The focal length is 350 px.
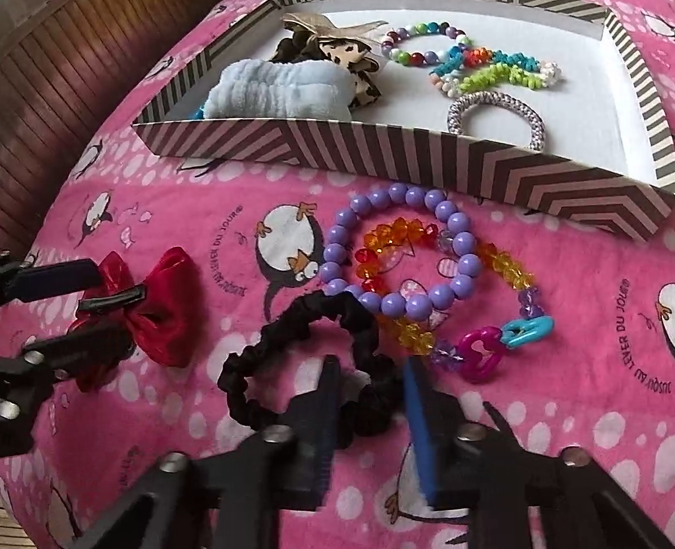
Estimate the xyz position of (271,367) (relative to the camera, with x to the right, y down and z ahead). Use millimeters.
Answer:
(-27, 37, 135)

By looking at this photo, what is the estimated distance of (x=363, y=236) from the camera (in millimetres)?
150

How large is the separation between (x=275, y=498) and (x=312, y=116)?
6.36 inches

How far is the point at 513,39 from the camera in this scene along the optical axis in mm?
197

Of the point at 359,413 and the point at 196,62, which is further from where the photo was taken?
the point at 196,62

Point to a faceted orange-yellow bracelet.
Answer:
[504, 268]

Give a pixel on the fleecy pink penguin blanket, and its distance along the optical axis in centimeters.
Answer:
(617, 414), 8.9 centimeters

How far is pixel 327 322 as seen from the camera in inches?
5.40

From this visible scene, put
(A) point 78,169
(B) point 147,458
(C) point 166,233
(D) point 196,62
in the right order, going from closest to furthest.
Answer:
(B) point 147,458 < (C) point 166,233 < (D) point 196,62 < (A) point 78,169

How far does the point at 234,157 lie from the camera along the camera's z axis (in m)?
0.196

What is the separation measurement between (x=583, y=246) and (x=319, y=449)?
130 millimetres

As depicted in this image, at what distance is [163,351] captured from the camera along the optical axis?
14.1 cm

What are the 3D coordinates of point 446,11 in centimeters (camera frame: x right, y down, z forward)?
(9.2, -23.8, 23.6)

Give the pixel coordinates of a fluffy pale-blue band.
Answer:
[278, 95]

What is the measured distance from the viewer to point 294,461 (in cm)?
7.2

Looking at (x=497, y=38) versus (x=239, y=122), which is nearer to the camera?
(x=239, y=122)

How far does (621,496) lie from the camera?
0.142 feet

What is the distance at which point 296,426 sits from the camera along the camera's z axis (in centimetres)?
8.4

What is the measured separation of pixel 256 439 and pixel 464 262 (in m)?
0.091

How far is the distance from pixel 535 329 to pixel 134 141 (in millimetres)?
330

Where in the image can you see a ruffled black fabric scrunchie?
[306, 364]

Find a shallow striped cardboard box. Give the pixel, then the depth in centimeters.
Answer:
(419, 160), 13.7 centimeters
